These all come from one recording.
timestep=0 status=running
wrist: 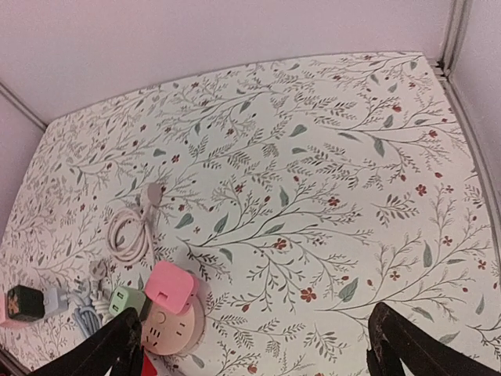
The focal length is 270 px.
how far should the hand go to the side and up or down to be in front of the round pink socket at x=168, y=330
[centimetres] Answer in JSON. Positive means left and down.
{"left_cm": 10.5, "down_cm": 19.9}

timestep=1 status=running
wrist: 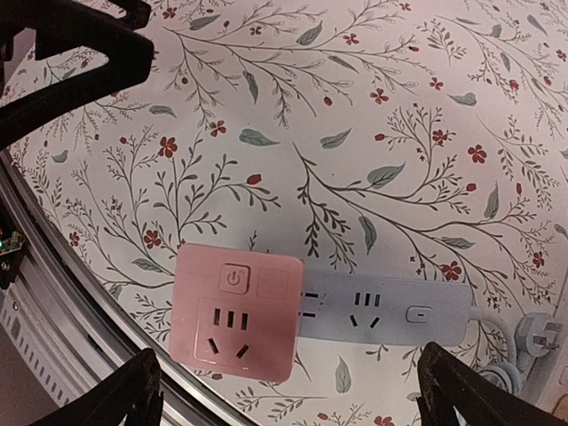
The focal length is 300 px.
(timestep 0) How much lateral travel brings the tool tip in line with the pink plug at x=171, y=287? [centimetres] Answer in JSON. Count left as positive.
{"left_cm": 9.8}

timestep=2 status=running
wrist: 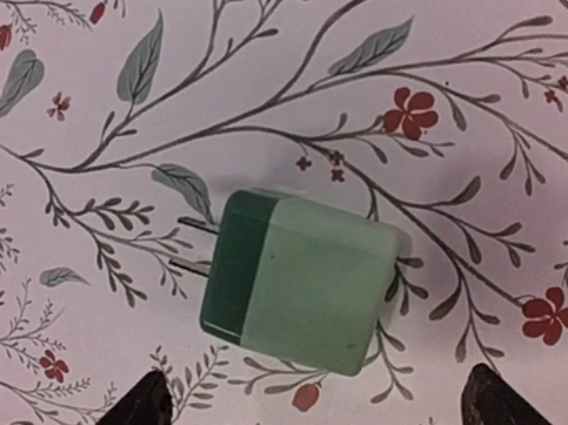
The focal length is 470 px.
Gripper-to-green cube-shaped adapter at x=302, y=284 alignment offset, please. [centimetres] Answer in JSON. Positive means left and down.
{"left_cm": 0.3, "down_cm": -1.2}

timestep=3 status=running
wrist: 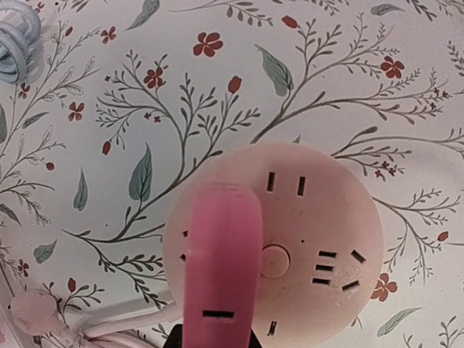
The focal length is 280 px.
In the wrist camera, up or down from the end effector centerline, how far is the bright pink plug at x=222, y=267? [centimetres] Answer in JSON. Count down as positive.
{"down_cm": -4.8}

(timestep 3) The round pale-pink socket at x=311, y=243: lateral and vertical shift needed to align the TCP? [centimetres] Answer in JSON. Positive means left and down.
{"left_cm": -4.2, "down_cm": -2.2}

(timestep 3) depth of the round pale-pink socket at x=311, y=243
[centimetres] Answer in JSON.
{"value_cm": 10.8}

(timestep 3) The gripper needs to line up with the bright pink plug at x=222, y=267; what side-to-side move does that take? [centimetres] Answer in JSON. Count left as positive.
{"left_cm": -0.2}

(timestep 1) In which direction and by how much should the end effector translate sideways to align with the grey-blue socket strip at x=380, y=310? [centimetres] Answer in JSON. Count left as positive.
{"left_cm": -5.9}

